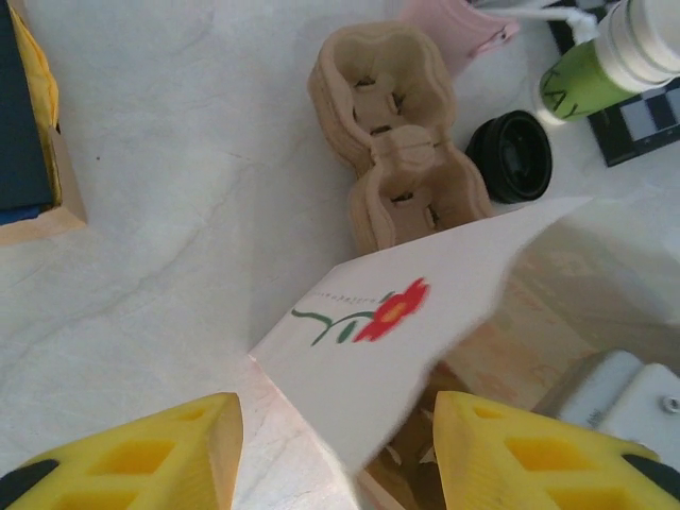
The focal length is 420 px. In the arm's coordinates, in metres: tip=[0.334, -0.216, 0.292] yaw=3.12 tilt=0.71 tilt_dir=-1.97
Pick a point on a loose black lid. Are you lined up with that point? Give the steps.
Loose black lid: pixel (511, 158)
Going straight down, the gripper lands at: (236, 360)
Error right in the image ≈ 0.265 m
Error up in the image ≈ 0.196 m
Image right, in the arm's axes = (cos(yaw), sin(yaw)) = (cos(3.12), sin(3.12)) = (-1.000, 0.022)
Image up, in the arm's axes = (-sin(yaw), cos(yaw)) = (-0.022, -1.000)
Move = error right * image right + error up * image up = 0.265 * (-1.000, 0.022) + 0.196 * (-0.022, -1.000) = (-0.269, -0.190) m
Goal = tip + move = (0.334, -0.216) + (-0.269, -0.190) = (0.065, -0.406) m
Length of the move = sqrt((-0.269)^2 + (-0.190)^2) = 0.329 m
Lined up (within 0.02 m)? 0.329 >= 0.02, so no
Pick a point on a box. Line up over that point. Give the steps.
Box: pixel (26, 128)
Going straight down, the gripper lands at: (236, 360)
Error right in the image ≈ -0.154 m
Error up in the image ≈ 0.163 m
Image right, in the arm's axes = (cos(yaw), sin(yaw)) = (cos(3.12), sin(3.12)) = (-1.000, 0.022)
Image up, in the arm's axes = (-sin(yaw), cos(yaw)) = (-0.022, -1.000)
Move = error right * image right + error up * image up = -0.154 * (-1.000, 0.022) + 0.163 * (-0.022, -1.000) = (0.150, -0.166) m
Goal = tip + move = (0.334, -0.216) + (0.150, -0.166) = (0.484, -0.382) m
Length of the move = sqrt(0.150^2 + (-0.166)^2) = 0.224 m
Lined up already (within 0.02 m)? 0.224 >= 0.02, so no
